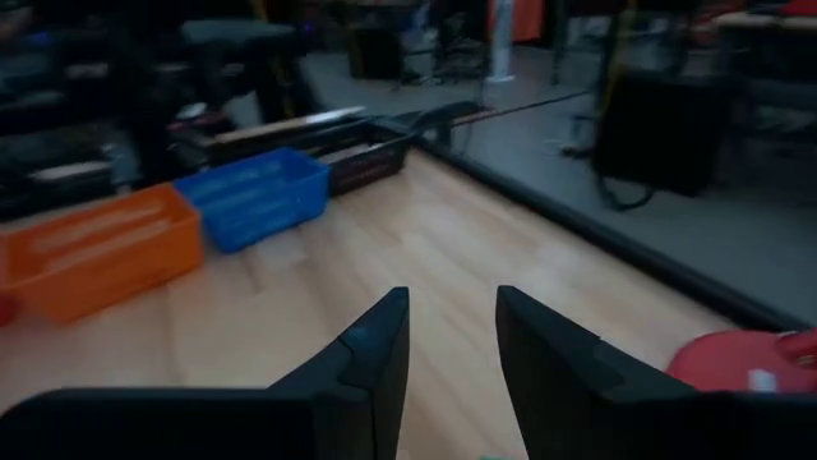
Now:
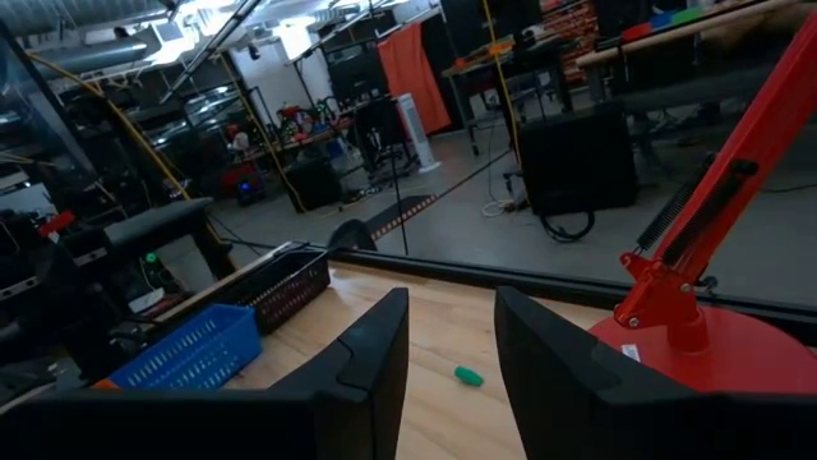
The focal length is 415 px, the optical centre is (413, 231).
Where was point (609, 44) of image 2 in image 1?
[768, 9]
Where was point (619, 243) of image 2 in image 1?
[669, 230]
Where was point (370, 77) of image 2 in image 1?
out of view
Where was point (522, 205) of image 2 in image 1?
[582, 153]
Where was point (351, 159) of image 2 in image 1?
[422, 39]
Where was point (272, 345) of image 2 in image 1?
[335, 210]
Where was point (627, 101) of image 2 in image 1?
[752, 84]
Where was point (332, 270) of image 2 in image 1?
[410, 155]
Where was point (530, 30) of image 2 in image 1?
out of view
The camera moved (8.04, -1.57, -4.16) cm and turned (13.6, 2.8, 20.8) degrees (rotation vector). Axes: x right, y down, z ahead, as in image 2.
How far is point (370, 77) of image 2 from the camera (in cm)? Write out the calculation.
Same point in image 1: out of view, so can't triangulate
Estimated depth ≈ 505.9 cm
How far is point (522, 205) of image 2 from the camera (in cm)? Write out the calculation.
Same point in image 1: (582, 153)
Lens distortion: small
Corrected for the turn = (582, 153) rotated by (-13.6, -2.8, -20.8) degrees = (535, 202)
Shift in x = 535 − 522 = 13 px
Pixels from centre = 535 − 413 = 122 px
Depth = (focal length × move right − pixels from centre × move ahead) / shift = (415 × 8.04 − 122 × (-4.16)) / 13 = (3336.6 − (-507.52)) / 13 = 3844.12 / 13 = 295.7 cm
